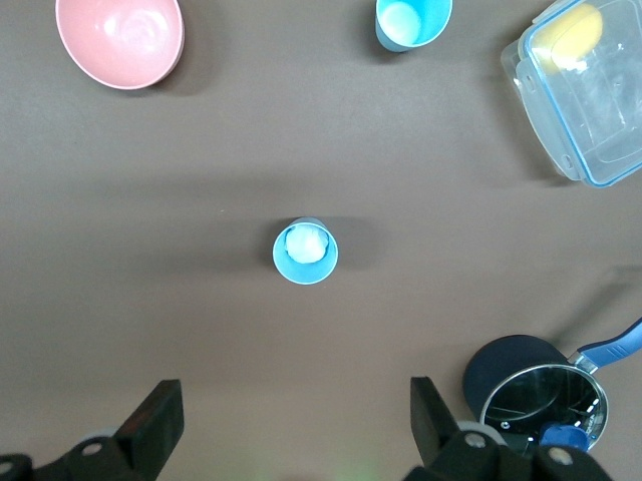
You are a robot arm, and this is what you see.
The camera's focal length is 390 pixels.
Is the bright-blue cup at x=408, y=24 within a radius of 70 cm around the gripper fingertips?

Yes

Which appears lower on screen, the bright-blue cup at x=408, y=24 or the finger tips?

The finger tips

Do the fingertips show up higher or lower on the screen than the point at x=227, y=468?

Higher

